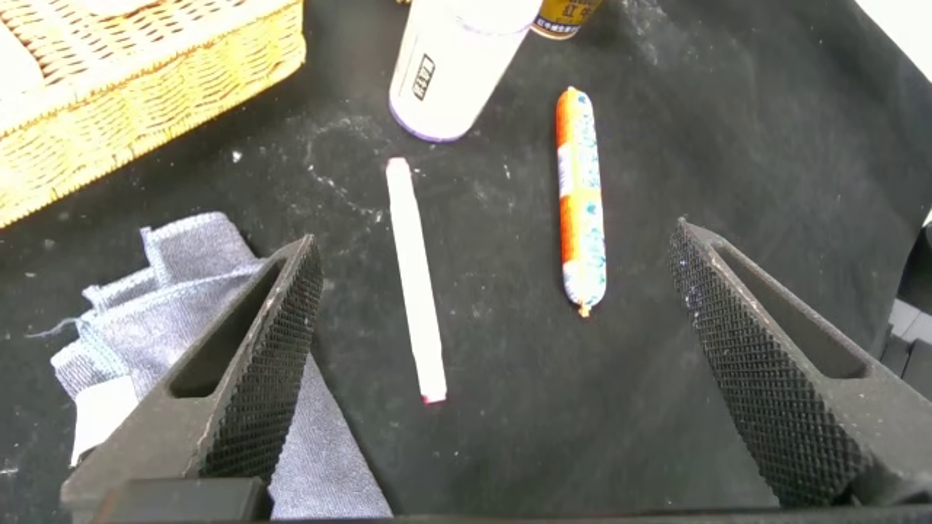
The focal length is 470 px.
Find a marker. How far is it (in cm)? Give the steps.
Pixel: (414, 277)
Edge pixels: (396, 157), (435, 401)
Apparent size = √((435 - 396)² + (401 - 157)²) = 247 px
Real size ≈ 15.6 cm
Depth = focal length × real size / apparent size = 470 × 15.6 / 247 = 29.7 cm
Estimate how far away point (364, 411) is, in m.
0.26
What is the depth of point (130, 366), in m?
0.21
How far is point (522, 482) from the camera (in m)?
0.27
